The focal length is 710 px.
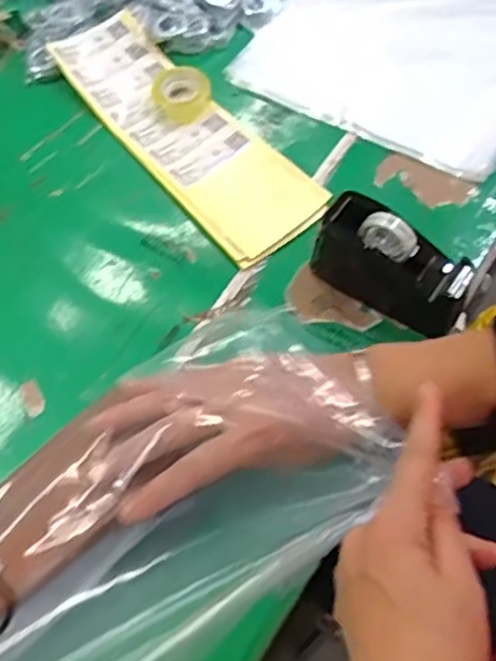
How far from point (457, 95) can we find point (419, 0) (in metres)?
0.10

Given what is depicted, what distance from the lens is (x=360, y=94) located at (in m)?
0.74

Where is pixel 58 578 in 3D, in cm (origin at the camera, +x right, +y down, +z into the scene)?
(-10.5, 13.7, 40.0)

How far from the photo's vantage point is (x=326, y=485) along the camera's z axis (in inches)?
16.66

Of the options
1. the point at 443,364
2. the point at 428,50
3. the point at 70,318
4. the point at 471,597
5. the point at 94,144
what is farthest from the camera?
the point at 428,50

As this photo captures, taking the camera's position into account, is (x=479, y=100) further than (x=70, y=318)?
Yes

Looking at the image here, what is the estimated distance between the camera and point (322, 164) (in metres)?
0.58

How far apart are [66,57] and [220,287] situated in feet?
0.90

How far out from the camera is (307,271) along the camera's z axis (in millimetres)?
539

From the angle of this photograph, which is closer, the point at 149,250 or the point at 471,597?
the point at 471,597

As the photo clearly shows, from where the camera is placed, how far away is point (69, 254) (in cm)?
56.1

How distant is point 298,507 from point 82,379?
18.5cm

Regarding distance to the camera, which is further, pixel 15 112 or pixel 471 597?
pixel 15 112

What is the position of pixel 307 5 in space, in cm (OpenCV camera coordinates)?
(6.0, -33.1, 70.2)

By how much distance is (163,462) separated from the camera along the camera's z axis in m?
0.41

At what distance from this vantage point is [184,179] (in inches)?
23.21

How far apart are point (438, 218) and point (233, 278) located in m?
0.17

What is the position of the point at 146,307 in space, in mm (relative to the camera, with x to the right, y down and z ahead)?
(-77, -18, 535)

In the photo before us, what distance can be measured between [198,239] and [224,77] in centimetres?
16.5

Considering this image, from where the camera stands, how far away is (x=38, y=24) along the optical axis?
2.181ft

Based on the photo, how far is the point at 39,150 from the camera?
0.60 m

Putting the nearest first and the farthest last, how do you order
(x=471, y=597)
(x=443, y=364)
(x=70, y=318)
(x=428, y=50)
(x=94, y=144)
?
(x=471, y=597)
(x=443, y=364)
(x=70, y=318)
(x=94, y=144)
(x=428, y=50)

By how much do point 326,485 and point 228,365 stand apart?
0.09 meters
